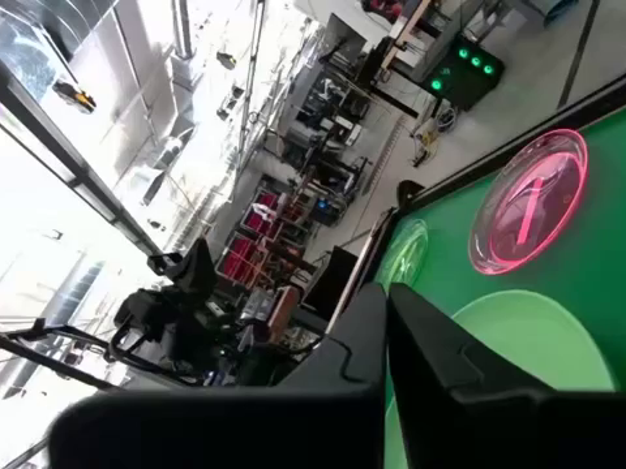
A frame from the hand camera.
pixel (324, 120) depth from viewpoint (feet): 15.2
farther item, the small pink plate vs pixel (569, 26): pixel (569, 26)
farther object (pixel (129, 179) | the light green plate at (519, 344)): pixel (129, 179)
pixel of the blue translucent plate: Blue translucent plate not visible
